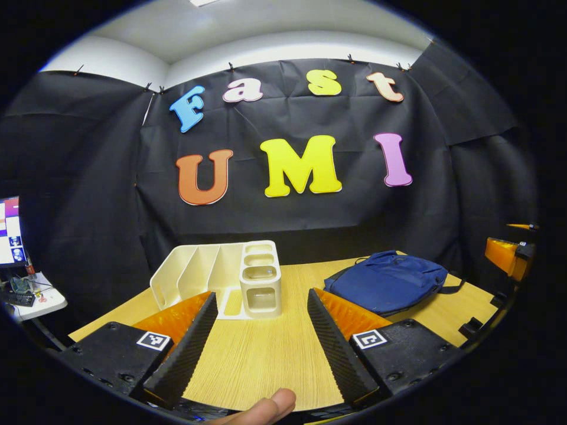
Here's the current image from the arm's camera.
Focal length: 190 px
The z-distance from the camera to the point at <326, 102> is 76.7 centimetres.
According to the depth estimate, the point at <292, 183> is 81.0 centimetres from the camera.
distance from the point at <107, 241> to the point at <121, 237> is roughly 9.0 centimetres
